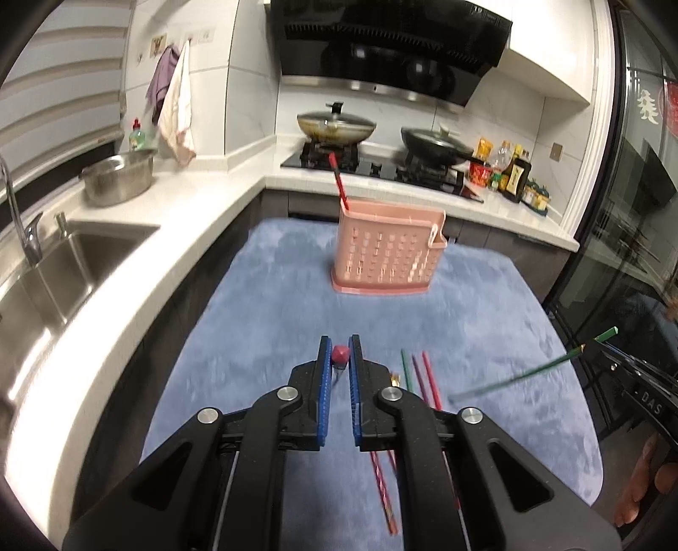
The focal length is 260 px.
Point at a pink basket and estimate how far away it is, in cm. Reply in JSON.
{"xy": [389, 246], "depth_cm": 39.9}
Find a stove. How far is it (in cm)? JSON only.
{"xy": [359, 167], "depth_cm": 94.0}
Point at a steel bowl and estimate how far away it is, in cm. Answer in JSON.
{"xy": [126, 184], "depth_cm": 49.8}
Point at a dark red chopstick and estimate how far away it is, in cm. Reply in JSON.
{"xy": [333, 157], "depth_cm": 37.8}
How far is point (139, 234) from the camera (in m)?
0.409
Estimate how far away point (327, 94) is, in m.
1.058
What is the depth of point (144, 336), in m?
0.290
